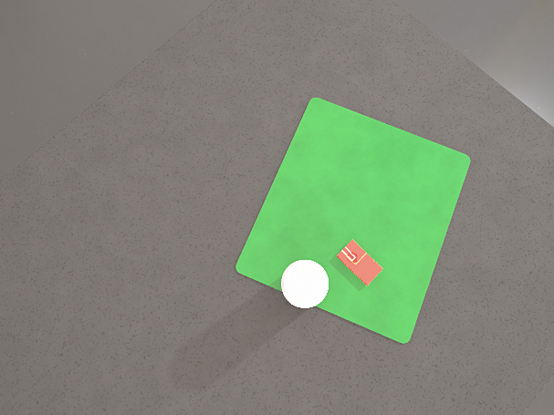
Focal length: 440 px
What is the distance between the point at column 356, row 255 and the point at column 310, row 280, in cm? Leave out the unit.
15
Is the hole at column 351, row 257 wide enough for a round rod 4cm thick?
no
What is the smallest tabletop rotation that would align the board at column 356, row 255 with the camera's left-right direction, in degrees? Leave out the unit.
45
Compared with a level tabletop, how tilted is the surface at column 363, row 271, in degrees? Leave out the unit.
0
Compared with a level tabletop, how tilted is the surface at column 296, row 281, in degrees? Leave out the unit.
0
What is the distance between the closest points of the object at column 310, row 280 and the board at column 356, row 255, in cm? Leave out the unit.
4
